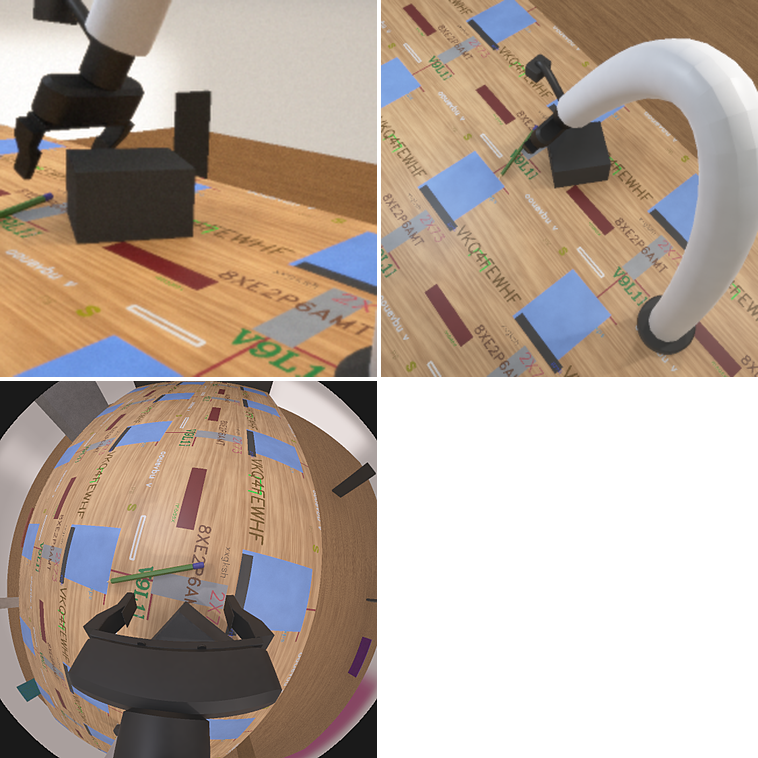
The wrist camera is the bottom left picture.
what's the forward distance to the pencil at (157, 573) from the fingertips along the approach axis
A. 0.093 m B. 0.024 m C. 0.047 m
C. 0.047 m
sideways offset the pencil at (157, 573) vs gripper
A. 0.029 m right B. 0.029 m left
B. 0.029 m left
